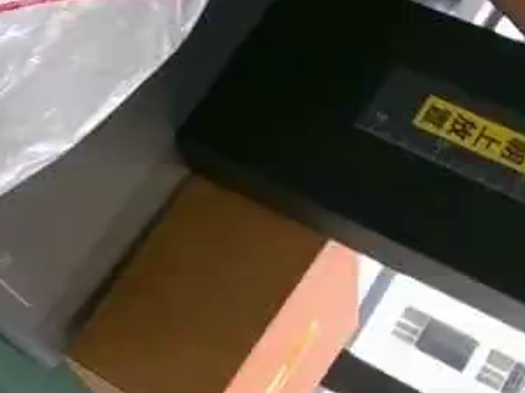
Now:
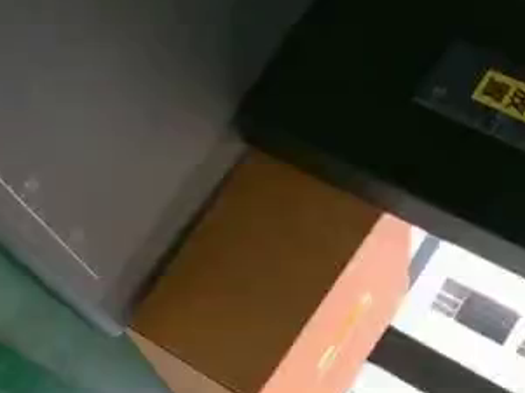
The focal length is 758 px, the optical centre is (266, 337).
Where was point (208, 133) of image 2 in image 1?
[146, 159]
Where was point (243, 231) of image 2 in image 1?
[185, 258]
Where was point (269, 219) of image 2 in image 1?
[212, 245]
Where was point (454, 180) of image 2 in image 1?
[396, 206]
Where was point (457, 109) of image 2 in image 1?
[399, 135]
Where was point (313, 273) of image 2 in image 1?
[256, 300]
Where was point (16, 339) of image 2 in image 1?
out of view
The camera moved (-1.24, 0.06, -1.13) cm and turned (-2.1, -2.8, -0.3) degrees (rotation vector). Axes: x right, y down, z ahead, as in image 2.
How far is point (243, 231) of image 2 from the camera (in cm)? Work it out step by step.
In image 1: (185, 258)
Lens distortion: small
Corrected for the turn = (185, 258) rotated by (2.1, 2.8, 0.3) degrees = (223, 230)
Shift in x = 223 − 243 = -20 px
Pixels from centre = 223 − 266 = -43 px
Depth = (focal length × move right − pixels from centre × move ahead) / shift = (758 × (-1.24) − (-43) × (-1.13)) / (-20) = (-939.92 − 48.59) / (-20) = -988.51 / (-20) = 49.4 cm
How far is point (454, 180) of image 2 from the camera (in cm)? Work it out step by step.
In image 1: (396, 206)
Lens distortion: small
Corrected for the turn = (396, 206) rotated by (2.1, 2.8, 0.3) degrees = (436, 177)
Shift in x = 436 − 454 = -18 px
Pixels from centre = 436 − 266 = 170 px
Depth = (focal length × move right − pixels from centre × move ahead) / shift = (758 × (-1.24) − 170 × (-1.13)) / (-18) = (-939.92 − (-192.1)) / (-18) = -747.82 / (-18) = 41.5 cm
